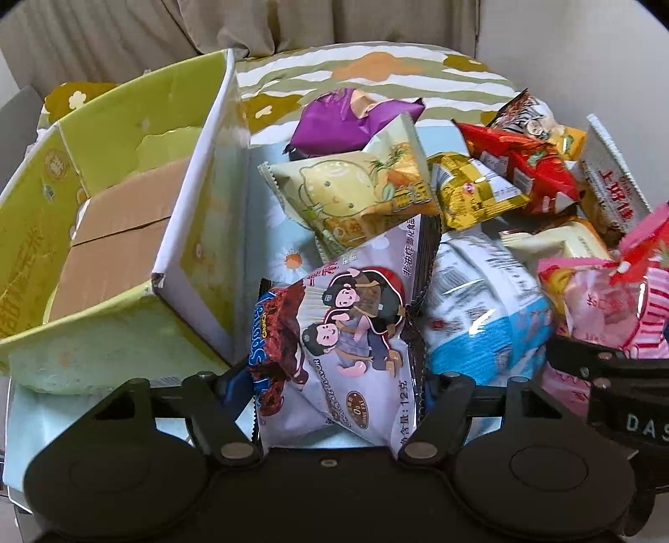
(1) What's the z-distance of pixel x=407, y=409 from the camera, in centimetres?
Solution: 10.5 centimetres, roughly.
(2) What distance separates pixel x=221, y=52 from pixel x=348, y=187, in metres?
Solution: Around 0.235 metres, point to point.
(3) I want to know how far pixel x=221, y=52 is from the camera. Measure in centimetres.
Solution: That's 24.1 centimetres.
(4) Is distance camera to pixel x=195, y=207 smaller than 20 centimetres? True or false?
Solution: True.
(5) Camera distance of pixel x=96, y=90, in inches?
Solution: Estimated at 27.5 inches.
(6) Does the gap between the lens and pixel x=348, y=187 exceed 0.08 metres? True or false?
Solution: True.
